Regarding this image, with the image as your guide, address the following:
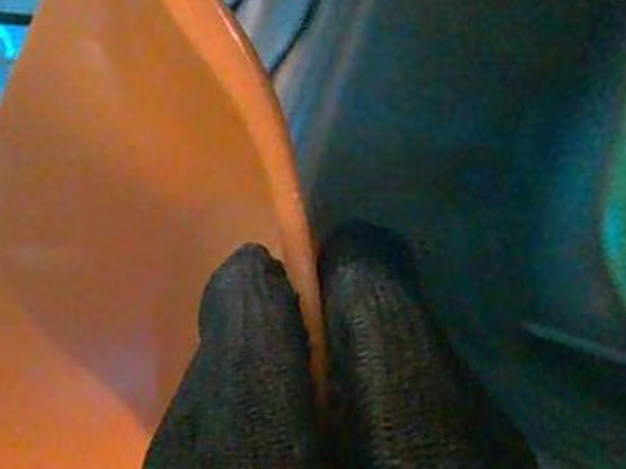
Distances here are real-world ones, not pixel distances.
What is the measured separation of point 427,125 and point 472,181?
0.040 metres

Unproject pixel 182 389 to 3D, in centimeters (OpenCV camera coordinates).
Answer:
(-1.3, 1.6, 7.1)

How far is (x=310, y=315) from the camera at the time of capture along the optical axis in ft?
0.270

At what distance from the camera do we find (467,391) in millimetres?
68

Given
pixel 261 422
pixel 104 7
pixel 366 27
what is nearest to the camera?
pixel 261 422

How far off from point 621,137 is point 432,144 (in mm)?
101

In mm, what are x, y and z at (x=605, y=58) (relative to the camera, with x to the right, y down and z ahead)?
(169, -102, 425)

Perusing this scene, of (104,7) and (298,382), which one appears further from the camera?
(104,7)

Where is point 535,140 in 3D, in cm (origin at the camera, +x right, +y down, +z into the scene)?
(12.7, -5.3, 41.7)

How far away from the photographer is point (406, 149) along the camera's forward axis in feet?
1.299

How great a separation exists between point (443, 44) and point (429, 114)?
0.040m

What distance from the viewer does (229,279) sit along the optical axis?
8.3 centimetres

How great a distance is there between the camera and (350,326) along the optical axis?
7.4cm

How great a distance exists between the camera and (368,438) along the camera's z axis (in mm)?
64

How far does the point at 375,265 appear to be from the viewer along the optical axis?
0.269 ft

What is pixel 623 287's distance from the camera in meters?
0.325

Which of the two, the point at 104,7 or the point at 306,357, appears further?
the point at 104,7

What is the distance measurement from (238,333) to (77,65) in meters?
0.127

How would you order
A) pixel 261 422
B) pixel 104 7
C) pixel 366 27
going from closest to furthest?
1. pixel 261 422
2. pixel 104 7
3. pixel 366 27

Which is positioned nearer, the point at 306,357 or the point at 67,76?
the point at 306,357

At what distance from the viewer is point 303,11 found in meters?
0.453
